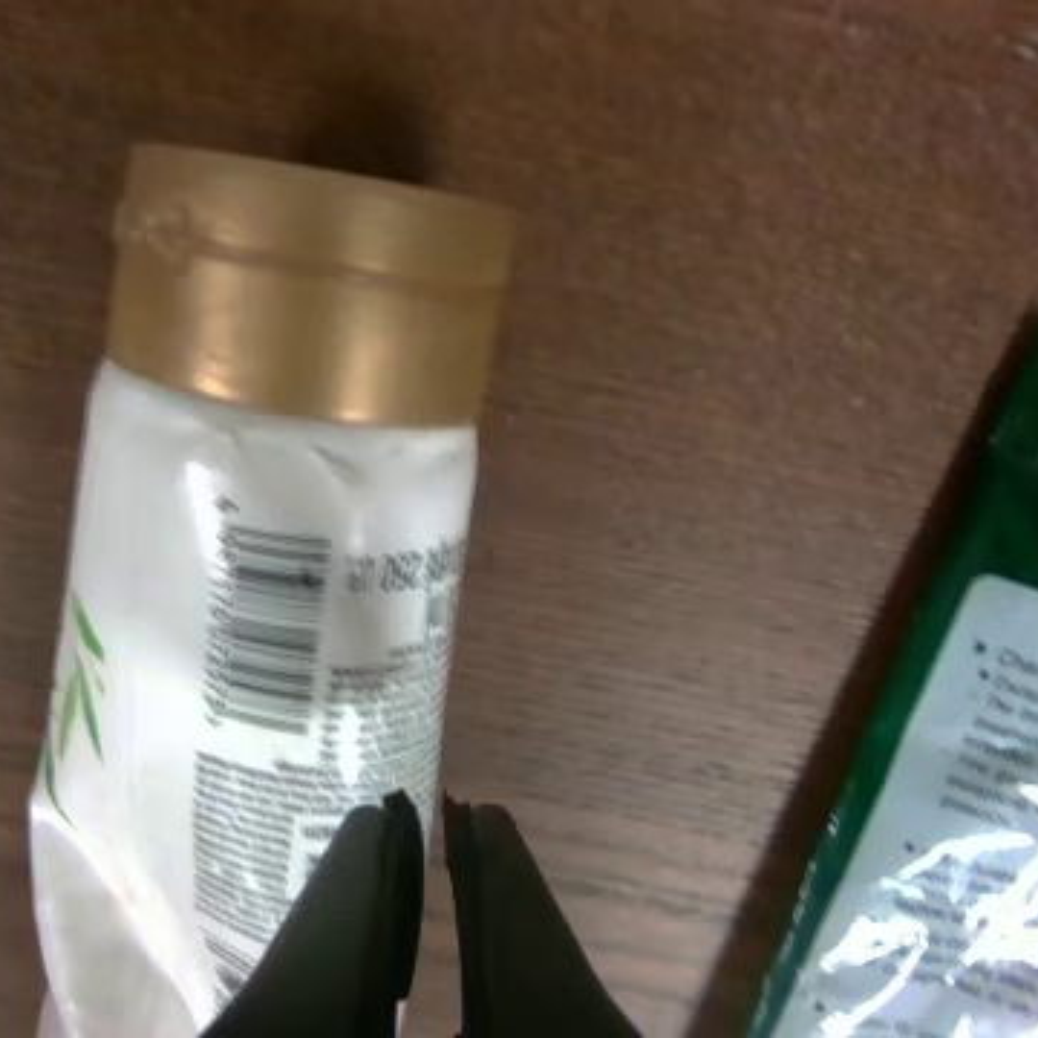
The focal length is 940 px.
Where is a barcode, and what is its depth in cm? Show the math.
Position in the image: (272, 563)
Edge pixels: (253, 722), (277, 533)
Span in pixels = √((277 - 253)² + (722 - 533)²) = 191 px
True span ≈ 2.5 cm
Distance = focal length · true span / span in pixels = 940 · 2.5 / 191 = 12.3 cm
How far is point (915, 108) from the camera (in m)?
0.139
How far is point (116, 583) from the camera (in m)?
0.121
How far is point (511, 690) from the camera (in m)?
0.162
